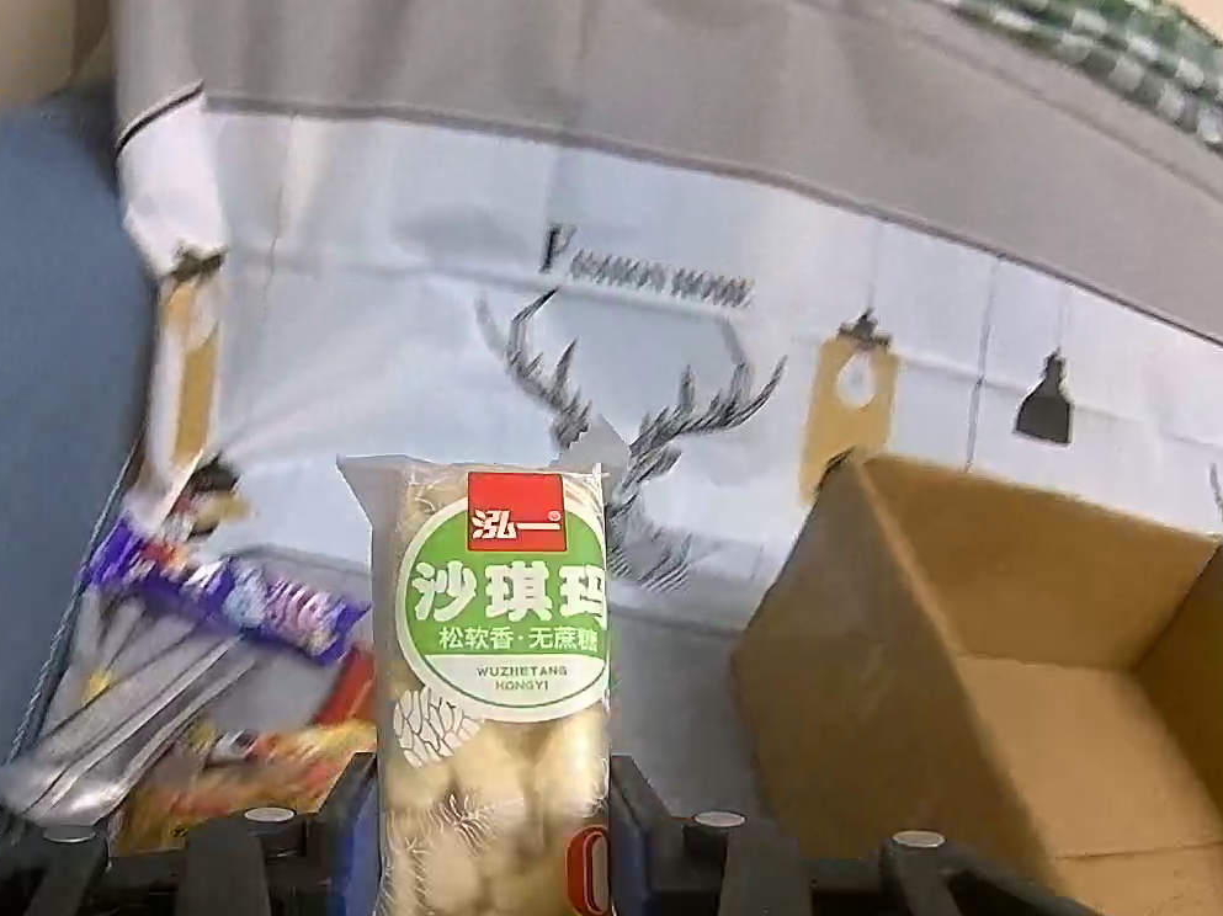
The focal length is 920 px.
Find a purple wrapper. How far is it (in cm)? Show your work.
Position in the image: (218, 592)
Edges: (212, 627), (237, 557)
Size in the image = √((237 − 212)² + (627 − 557)²) = 74 px
Physical size ≈ 3.2 cm
Distance from the camera = focal length × physical size ÷ size in the image = 920 × 3.2 ÷ 74 = 39.8 cm
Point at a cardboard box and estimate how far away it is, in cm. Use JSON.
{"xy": [1032, 676], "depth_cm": 44.3}
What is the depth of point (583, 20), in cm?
47.4
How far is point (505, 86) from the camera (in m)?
0.485
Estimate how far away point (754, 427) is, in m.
0.558
